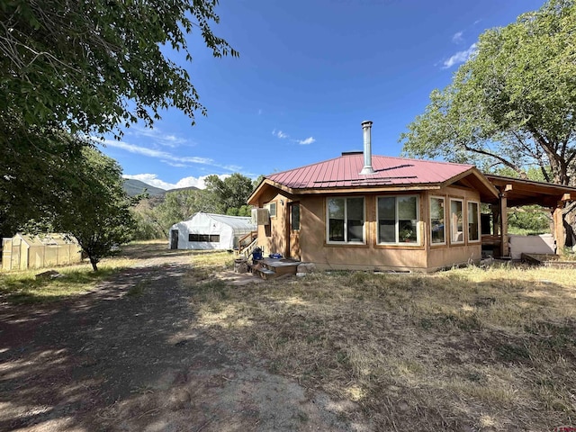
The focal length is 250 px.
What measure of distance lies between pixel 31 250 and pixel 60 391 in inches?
566

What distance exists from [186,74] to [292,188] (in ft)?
14.9

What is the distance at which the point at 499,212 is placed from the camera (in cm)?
1015

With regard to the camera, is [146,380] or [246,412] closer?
[246,412]

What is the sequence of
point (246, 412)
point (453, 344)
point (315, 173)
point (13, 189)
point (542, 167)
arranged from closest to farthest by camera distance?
1. point (246, 412)
2. point (453, 344)
3. point (13, 189)
4. point (315, 173)
5. point (542, 167)

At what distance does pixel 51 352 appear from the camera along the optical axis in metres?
3.28

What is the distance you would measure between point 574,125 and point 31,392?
1898 centimetres

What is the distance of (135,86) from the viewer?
450 cm

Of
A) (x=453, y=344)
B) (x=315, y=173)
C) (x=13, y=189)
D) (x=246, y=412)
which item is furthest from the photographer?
(x=315, y=173)

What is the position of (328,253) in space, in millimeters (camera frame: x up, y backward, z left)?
(-1259, -8367, -1350)

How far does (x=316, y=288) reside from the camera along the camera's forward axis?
246 inches

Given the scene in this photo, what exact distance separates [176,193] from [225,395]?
36655mm

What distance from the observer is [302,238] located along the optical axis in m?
8.75

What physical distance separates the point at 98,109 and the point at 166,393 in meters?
3.01

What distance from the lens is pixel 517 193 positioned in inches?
438

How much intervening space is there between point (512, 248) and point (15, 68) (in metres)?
14.8

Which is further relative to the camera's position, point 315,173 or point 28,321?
point 315,173

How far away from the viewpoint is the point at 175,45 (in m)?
4.45

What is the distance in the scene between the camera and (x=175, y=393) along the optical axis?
235cm

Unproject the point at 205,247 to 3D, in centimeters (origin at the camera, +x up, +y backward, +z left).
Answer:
(-294, -2283, 758)

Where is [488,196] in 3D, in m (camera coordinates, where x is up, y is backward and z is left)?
(0.80, -10.30, -8.32)

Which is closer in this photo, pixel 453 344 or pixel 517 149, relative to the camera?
pixel 453 344

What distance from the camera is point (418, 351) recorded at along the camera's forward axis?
10.2ft
